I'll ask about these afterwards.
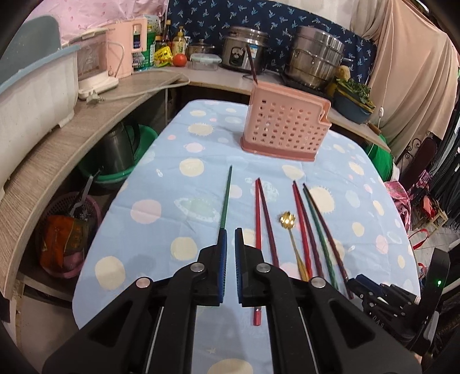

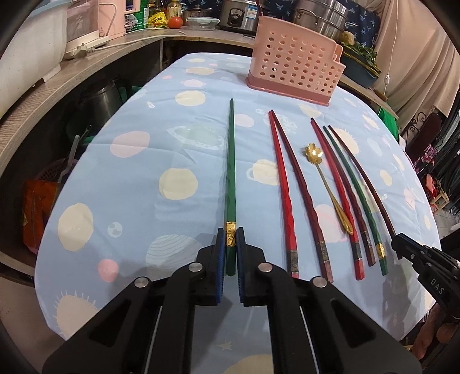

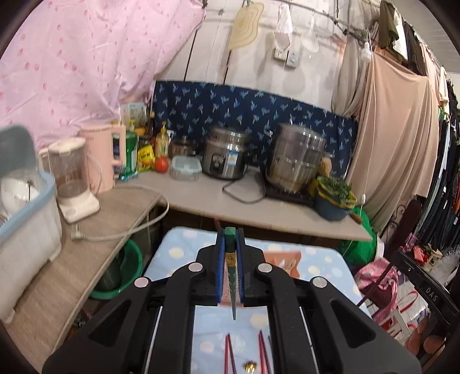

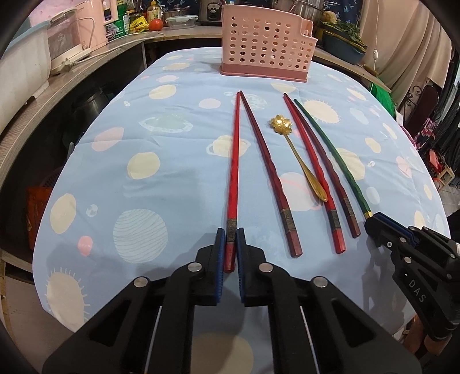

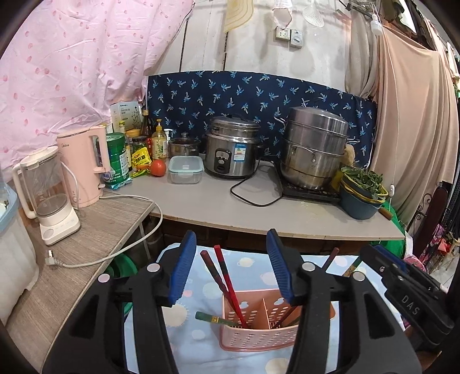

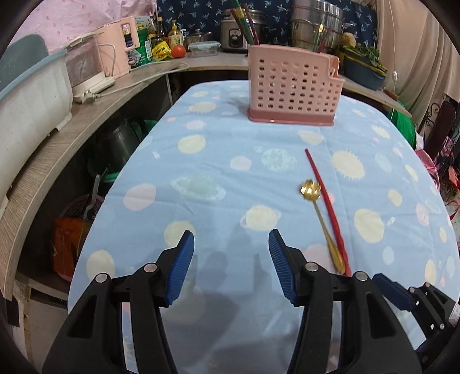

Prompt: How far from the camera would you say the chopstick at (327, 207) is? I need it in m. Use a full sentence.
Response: Relative to the camera, the chopstick at (327, 207) sits at a depth of 0.193 m.

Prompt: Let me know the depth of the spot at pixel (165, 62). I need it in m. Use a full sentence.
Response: As far as I can tell, the spot at pixel (165, 62) is 0.524 m from the camera.

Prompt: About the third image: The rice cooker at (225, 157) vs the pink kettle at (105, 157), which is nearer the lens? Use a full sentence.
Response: Weighing the rice cooker at (225, 157) against the pink kettle at (105, 157) for camera distance, the nearer is the pink kettle.

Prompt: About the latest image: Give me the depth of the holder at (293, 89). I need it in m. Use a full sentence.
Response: The range from the camera to the holder at (293, 89) is 0.264 m.

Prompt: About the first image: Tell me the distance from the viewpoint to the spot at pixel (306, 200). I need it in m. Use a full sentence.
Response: As far as I can tell, the spot at pixel (306, 200) is 0.312 m from the camera.

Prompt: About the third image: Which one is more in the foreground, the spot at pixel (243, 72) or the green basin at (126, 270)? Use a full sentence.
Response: Comparing the spot at pixel (243, 72) with the green basin at (126, 270), the nearer to the camera is the green basin at (126, 270).

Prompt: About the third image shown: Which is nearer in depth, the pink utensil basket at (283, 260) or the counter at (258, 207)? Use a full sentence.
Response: Comparing the pink utensil basket at (283, 260) with the counter at (258, 207), the nearer to the camera is the pink utensil basket.

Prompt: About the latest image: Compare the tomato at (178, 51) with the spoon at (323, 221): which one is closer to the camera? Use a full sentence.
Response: Depth-wise, of the tomato at (178, 51) and the spoon at (323, 221), the nearer is the spoon.

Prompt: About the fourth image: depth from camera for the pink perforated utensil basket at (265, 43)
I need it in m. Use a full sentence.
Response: Seen from the camera, the pink perforated utensil basket at (265, 43) lies at a depth of 0.238 m.

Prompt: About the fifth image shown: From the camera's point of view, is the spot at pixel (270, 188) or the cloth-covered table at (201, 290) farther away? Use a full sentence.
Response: From the camera's viewpoint, the farther of the cloth-covered table at (201, 290) and the spot at pixel (270, 188) is the spot at pixel (270, 188).

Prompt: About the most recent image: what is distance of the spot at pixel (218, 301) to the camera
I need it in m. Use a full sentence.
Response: The distance from the camera to the spot at pixel (218, 301) is 0.135 m.

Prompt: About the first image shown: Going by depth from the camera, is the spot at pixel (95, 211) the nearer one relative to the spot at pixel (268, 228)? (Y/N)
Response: N

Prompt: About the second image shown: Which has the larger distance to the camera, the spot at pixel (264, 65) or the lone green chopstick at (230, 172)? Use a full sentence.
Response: Between the spot at pixel (264, 65) and the lone green chopstick at (230, 172), the more distant from the lens is the spot at pixel (264, 65).

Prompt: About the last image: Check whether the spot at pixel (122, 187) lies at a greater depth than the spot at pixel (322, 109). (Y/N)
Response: N

